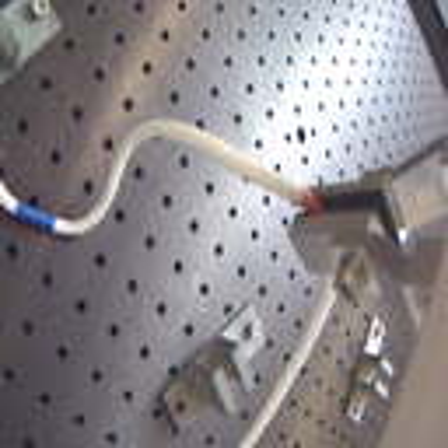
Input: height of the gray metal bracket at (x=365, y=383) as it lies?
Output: I'd say 31 millimeters.
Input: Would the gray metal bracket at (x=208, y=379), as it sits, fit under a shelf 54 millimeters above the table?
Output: Yes
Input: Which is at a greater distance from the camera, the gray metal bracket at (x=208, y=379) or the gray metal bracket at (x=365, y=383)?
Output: Looks like the gray metal bracket at (x=365, y=383).
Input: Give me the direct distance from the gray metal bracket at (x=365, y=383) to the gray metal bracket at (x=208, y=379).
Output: Around 209 millimeters, point to point.
